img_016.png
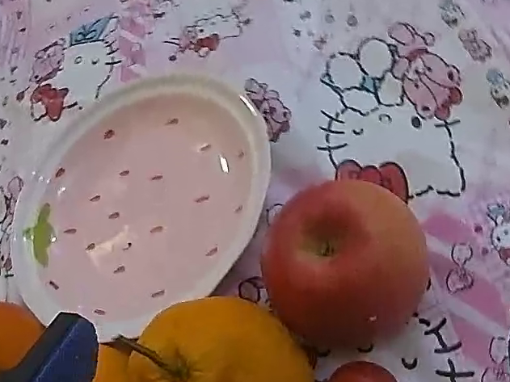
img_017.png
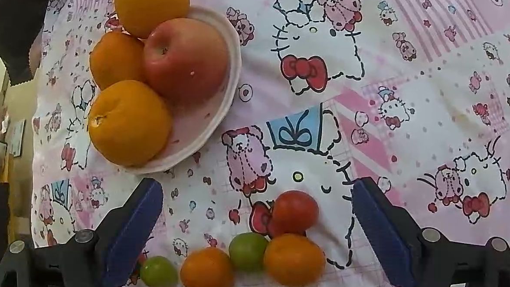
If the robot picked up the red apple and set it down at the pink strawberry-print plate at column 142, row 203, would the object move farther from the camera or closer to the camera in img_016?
Farther.
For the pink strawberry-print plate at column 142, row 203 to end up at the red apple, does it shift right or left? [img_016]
Right.
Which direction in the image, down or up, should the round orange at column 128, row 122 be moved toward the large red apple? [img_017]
Up.
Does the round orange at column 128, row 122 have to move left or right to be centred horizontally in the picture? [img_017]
Right.
